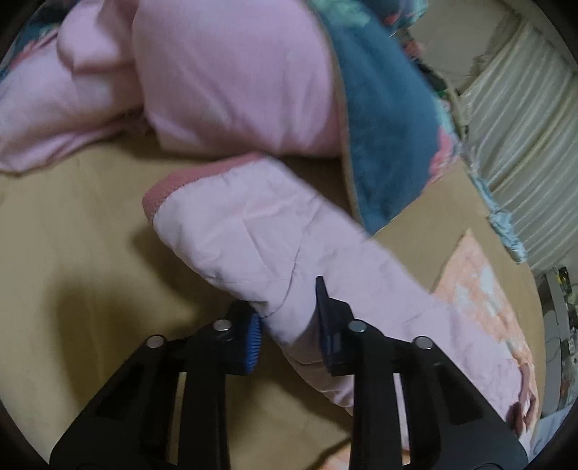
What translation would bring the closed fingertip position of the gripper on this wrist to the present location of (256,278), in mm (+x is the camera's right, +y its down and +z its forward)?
(-15, -12, -26)

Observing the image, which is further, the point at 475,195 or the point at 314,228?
the point at 475,195

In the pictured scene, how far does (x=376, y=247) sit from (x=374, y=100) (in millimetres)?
142

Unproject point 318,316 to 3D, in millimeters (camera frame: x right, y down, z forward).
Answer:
(14, 40, 98)

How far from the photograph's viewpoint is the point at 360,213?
242 mm

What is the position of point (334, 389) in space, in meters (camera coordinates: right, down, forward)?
(0.025, 0.088, 0.098)

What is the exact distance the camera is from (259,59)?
5.20 inches

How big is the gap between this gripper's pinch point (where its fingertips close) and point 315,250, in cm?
3.8

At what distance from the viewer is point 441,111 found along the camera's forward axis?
274mm

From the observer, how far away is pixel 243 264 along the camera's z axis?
0.107 meters

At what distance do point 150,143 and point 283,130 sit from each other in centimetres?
14.3

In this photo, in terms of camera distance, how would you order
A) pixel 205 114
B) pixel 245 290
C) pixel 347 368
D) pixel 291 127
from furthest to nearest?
1. pixel 291 127
2. pixel 205 114
3. pixel 245 290
4. pixel 347 368

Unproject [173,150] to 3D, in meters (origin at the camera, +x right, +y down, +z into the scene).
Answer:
(-0.110, -0.077, 0.182)

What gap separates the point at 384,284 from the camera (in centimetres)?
17.4

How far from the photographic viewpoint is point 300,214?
0.553ft

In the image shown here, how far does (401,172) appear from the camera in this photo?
0.743 feet

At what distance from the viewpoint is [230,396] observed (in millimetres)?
109

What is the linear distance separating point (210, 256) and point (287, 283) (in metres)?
0.040

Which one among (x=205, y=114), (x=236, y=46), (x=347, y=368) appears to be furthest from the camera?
(x=205, y=114)

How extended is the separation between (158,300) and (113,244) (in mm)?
57

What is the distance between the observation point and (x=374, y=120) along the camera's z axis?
187mm

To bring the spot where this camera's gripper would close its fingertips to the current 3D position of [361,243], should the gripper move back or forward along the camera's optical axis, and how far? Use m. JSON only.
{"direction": "forward", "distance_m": 0.058}

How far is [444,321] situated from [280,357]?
18.8 cm

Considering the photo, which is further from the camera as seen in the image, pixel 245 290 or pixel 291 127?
pixel 291 127

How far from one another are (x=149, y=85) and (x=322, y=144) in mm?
178

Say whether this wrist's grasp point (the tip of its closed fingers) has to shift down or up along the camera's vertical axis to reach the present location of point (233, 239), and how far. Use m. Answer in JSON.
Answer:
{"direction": "up", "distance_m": 0.030}

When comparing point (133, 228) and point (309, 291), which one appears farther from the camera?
point (133, 228)
